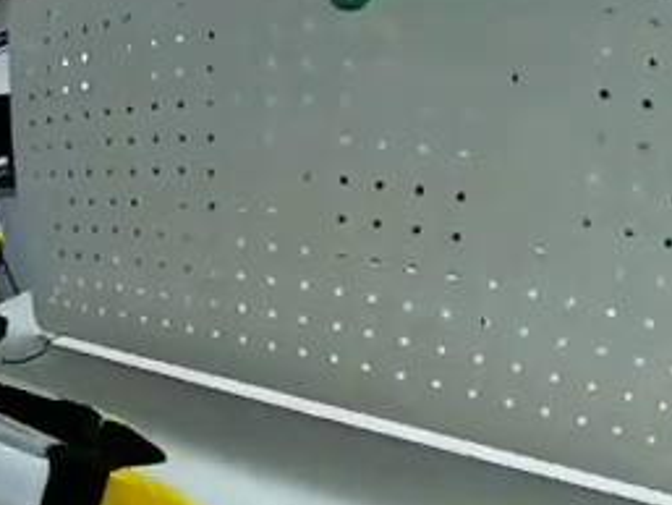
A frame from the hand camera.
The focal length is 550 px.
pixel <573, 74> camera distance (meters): 0.289
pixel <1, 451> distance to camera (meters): 0.135
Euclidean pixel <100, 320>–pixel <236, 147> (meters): 0.225
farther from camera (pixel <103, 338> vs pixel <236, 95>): pixel <103, 338>
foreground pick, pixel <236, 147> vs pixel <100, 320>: pixel <236, 147>
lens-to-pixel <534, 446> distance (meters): 0.346
